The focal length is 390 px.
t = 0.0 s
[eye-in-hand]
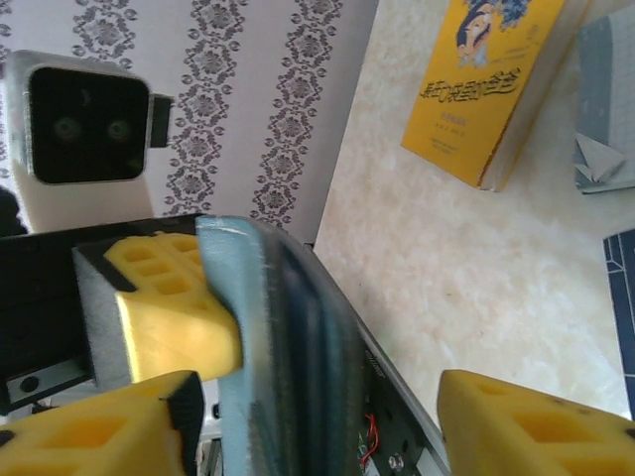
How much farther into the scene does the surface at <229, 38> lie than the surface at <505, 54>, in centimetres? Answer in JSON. {"estimate_cm": 27.3}
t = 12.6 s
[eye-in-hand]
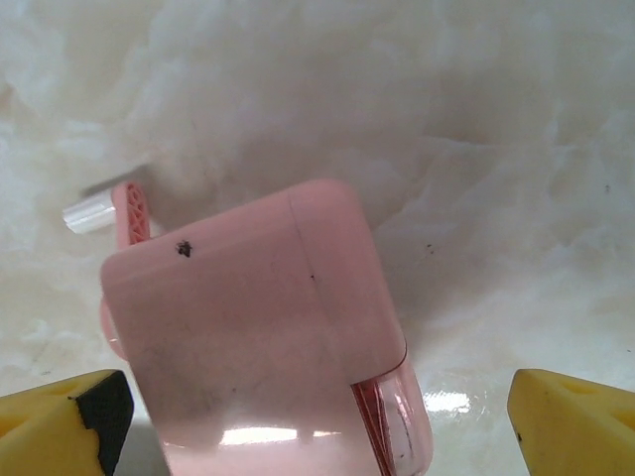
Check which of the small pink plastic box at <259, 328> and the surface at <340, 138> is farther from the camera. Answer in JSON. {"estimate": "surface at <340, 138>"}
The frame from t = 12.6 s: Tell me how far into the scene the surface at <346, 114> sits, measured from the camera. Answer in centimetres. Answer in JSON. {"estimate_cm": 13.3}
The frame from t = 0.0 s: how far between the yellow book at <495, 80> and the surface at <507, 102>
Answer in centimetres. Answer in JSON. {"estimate_cm": 2.8}
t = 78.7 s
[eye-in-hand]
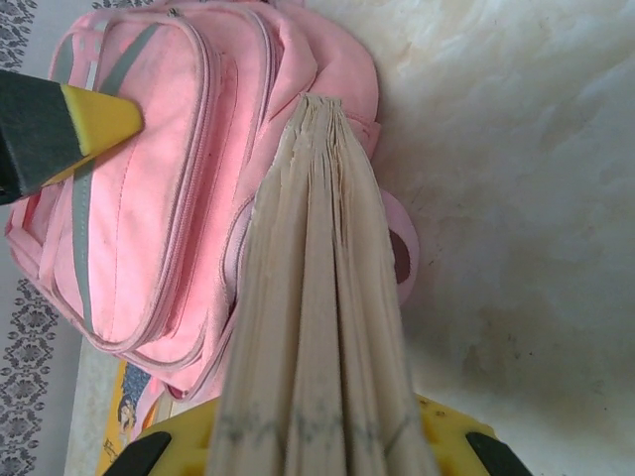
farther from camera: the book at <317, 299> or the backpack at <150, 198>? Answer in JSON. {"estimate": "backpack"}
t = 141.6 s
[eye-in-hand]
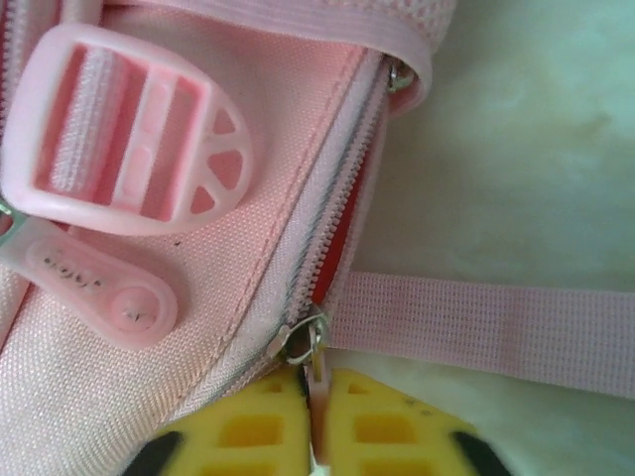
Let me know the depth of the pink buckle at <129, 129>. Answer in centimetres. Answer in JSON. {"estimate_cm": 6.8}
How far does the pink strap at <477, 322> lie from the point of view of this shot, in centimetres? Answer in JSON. {"estimate_cm": 11.5}
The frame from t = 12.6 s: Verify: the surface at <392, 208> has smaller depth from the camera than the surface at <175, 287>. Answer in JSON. {"estimate": false}
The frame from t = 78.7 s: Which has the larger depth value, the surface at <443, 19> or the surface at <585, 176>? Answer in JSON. {"estimate": "surface at <443, 19>"}
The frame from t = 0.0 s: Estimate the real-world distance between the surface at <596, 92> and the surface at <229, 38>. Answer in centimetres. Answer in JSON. {"estimate_cm": 48.0}
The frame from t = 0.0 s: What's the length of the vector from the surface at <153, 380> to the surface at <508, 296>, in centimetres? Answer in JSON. {"estimate_cm": 24.1}
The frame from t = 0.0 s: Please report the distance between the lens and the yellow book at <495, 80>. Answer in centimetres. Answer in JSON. {"estimate_cm": 27.6}
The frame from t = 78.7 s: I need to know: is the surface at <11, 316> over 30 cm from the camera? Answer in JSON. {"estimate": true}
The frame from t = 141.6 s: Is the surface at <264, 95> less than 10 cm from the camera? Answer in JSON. {"estimate": true}
